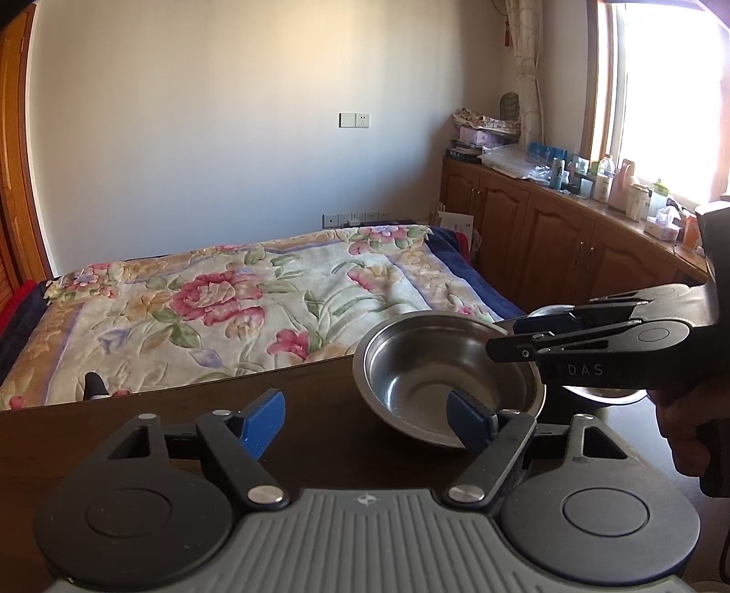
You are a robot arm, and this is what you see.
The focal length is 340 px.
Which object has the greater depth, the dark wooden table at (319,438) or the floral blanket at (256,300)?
The floral blanket
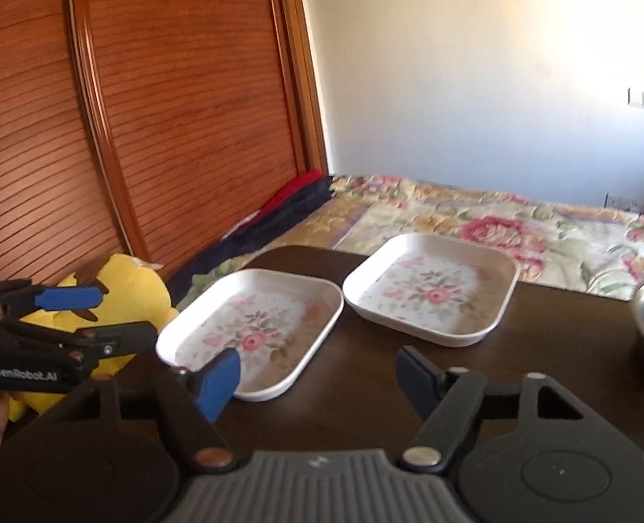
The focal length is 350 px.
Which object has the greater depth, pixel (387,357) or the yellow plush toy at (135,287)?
The yellow plush toy at (135,287)
